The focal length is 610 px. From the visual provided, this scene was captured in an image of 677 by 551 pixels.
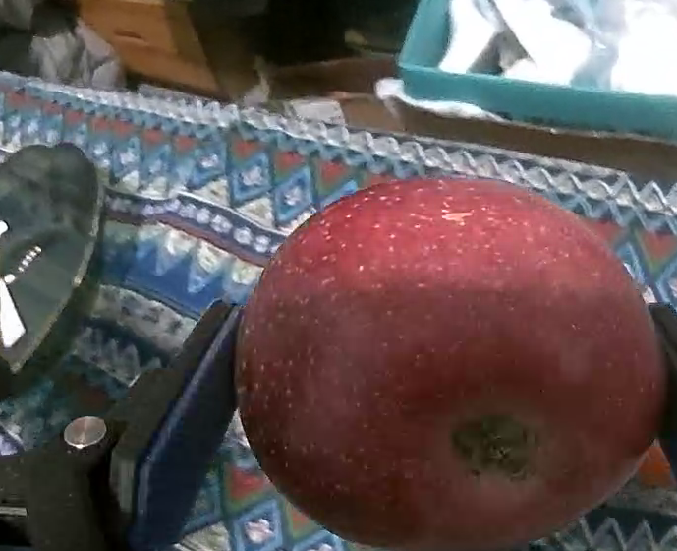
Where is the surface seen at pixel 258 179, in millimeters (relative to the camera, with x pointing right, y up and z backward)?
(-55, 64, -409)

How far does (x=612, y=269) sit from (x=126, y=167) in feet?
1.478

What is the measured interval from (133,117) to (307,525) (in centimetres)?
35.6

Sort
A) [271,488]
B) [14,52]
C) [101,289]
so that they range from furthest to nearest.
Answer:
[14,52] → [101,289] → [271,488]

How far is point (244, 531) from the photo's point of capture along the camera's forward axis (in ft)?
1.002

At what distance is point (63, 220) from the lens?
0.438 m

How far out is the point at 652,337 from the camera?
8.4 cm

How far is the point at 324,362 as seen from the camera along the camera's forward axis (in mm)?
84

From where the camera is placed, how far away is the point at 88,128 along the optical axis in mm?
503

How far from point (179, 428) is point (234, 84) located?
99.9 cm

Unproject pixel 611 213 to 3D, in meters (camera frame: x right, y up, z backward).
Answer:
(0.162, 0.034, -0.334)

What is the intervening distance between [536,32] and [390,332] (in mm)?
486

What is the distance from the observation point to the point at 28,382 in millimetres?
351

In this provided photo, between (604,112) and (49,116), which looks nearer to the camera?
(604,112)

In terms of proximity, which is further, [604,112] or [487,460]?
[604,112]

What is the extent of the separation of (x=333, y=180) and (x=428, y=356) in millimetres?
328

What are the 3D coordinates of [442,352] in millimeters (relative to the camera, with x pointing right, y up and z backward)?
(13, -10, -77)

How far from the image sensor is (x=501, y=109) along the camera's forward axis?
1.553 ft

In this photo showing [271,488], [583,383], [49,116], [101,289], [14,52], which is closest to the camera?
[583,383]

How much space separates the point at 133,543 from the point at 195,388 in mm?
29

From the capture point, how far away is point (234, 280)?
0.380 m

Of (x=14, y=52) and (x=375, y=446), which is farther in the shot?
(x=14, y=52)

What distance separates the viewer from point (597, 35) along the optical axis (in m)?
0.456
